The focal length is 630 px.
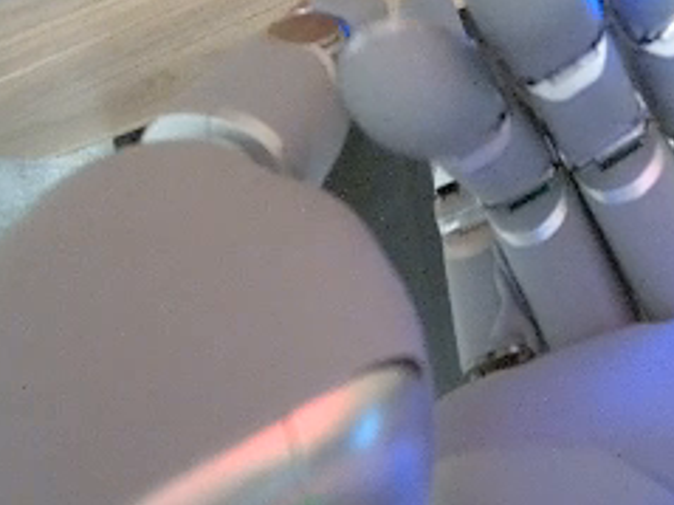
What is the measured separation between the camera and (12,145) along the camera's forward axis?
772 mm

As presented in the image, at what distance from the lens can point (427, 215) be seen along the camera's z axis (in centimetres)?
57.3

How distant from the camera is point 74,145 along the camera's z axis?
0.798m

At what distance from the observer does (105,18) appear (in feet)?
1.612

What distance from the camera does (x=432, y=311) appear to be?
0.580 metres

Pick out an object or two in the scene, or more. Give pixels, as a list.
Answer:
- small brownish coin (308, 26)

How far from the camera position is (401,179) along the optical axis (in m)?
0.586

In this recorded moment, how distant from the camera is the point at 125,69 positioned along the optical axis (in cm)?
58.5

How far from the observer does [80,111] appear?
26.91 inches
